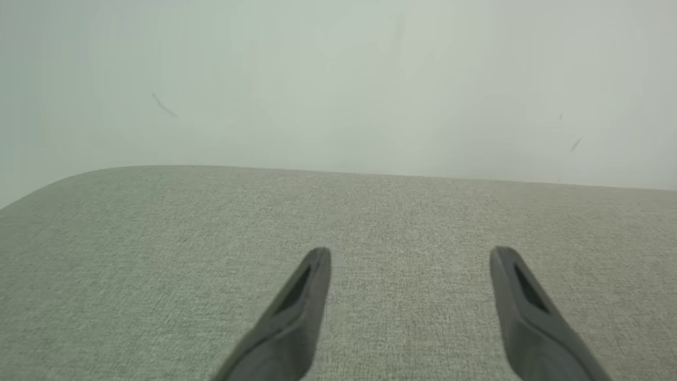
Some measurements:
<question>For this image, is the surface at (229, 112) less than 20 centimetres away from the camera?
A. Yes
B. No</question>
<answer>B. No</answer>
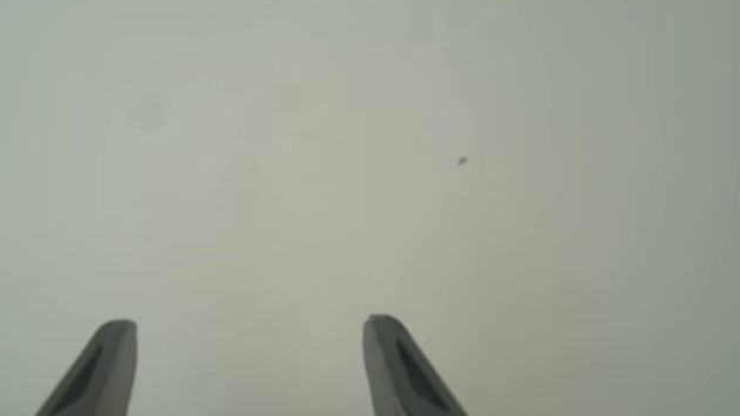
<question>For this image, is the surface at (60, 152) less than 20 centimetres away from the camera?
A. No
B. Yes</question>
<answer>A. No</answer>
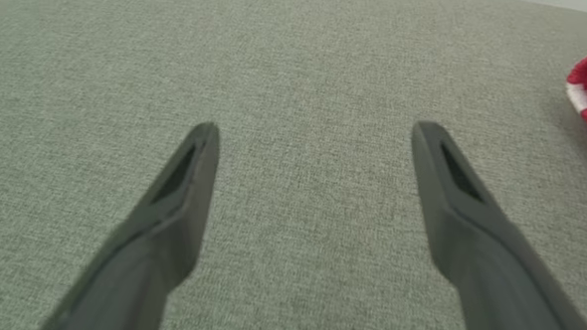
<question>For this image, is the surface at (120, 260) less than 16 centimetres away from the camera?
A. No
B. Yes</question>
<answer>B. Yes</answer>
